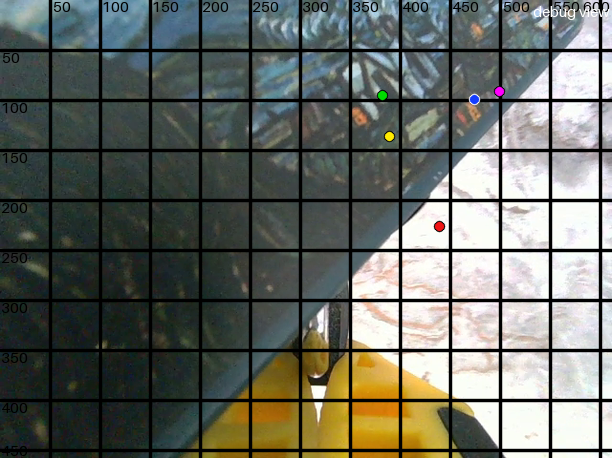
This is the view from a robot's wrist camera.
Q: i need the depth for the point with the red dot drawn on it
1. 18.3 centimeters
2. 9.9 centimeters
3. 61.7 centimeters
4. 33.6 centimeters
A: 1.
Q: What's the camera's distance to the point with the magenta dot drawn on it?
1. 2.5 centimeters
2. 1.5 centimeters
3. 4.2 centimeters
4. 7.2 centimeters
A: 4.
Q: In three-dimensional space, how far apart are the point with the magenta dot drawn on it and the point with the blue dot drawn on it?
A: 0.7 centimeters.
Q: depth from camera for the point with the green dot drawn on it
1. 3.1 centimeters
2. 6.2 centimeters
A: 2.
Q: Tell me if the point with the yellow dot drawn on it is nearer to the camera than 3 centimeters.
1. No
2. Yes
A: 1.
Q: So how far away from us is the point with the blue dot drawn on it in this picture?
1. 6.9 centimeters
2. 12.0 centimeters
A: 1.
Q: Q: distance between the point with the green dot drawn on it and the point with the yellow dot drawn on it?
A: 0.7 centimeters.
